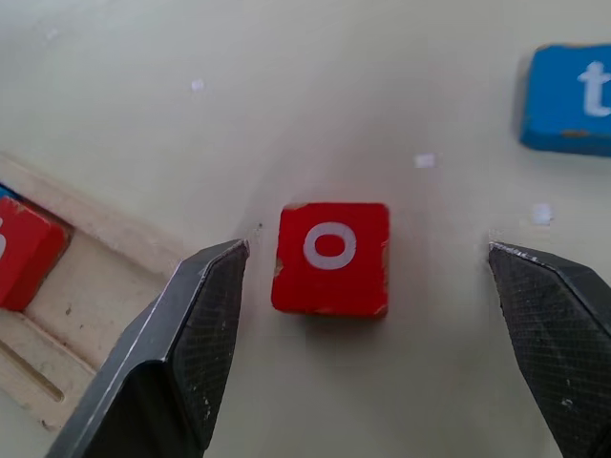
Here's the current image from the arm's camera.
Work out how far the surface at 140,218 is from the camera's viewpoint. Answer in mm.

Maybe 124 mm.

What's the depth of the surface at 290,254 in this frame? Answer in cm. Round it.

10 cm from the camera.

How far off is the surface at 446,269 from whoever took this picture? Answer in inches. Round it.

I'd estimate 4 in.

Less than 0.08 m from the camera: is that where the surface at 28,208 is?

nope

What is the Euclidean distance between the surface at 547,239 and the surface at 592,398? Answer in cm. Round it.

approx 5 cm

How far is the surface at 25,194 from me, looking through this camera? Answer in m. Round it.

The camera is 0.14 m from the surface at 25,194.

